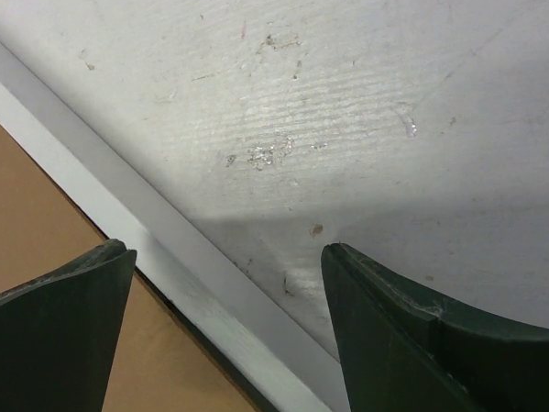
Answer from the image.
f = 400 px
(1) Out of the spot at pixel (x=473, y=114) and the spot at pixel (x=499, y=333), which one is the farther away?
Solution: spot at pixel (x=473, y=114)
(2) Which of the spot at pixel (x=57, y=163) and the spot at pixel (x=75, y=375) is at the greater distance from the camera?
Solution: spot at pixel (x=57, y=163)
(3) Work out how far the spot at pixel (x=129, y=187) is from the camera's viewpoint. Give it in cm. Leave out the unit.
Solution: 17.3
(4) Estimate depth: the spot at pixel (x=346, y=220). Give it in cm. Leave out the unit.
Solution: 15.3
